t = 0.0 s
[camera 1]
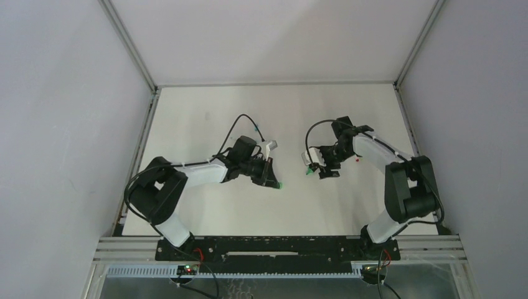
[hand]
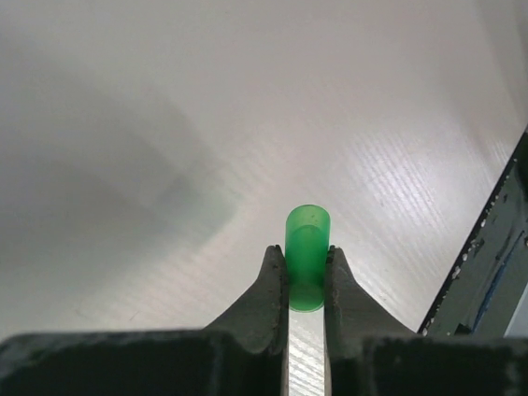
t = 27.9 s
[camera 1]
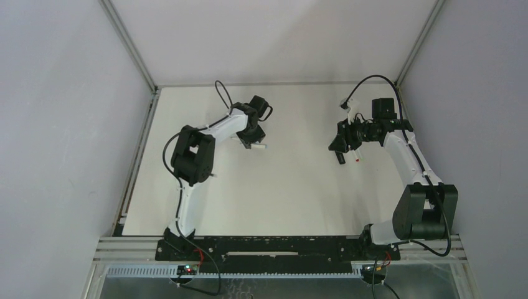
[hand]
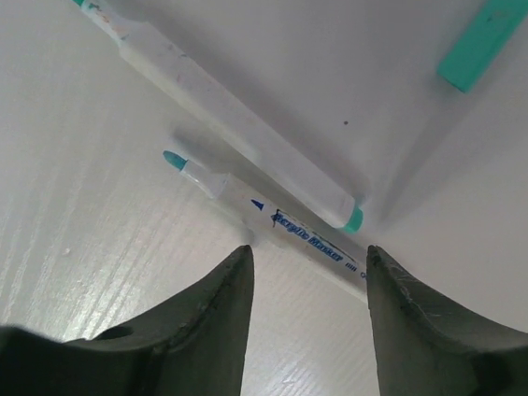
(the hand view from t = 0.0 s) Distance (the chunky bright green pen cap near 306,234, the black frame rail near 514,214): 280mm
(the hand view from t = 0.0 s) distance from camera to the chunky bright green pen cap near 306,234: 135mm
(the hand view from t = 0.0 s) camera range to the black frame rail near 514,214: 326mm
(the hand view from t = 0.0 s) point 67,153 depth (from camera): 140mm
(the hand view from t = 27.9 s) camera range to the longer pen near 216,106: 123mm
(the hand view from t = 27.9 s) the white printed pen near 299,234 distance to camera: 145mm
